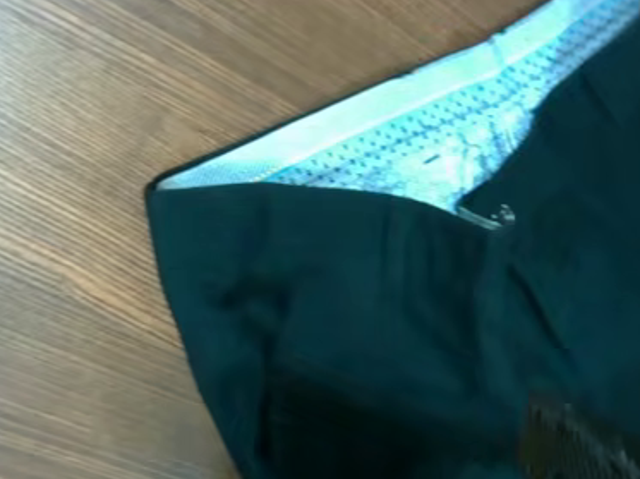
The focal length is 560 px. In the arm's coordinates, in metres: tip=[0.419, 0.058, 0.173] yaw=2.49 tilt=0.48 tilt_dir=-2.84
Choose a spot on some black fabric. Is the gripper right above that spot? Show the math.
Black fabric: pixel (381, 320)
Where the gripper would land: (143, 260)
Error right in the image ≈ 0.129 m
Error up in the image ≈ -0.037 m
Image right, in the arm's axes = (cos(yaw), sin(yaw)) = (cos(2.49), sin(2.49)) = (-0.795, 0.606)
Image up, in the arm's axes = (-sin(yaw), cos(yaw)) = (-0.606, -0.795)
Move = error right × image right + error up × image up = 0.129 × (-0.795, 0.606) + (-0.037) × (-0.606, -0.795) = (-0.080, 0.108) m
New position = tip + move = (0.419, 0.058) + (-0.080, 0.108) = (0.339, 0.166) m
Distance to move = √((-0.080)² + 0.108²) = 0.134 m
Lined up (within 0.02 m)? 0.134 ≥ 0.02, so no
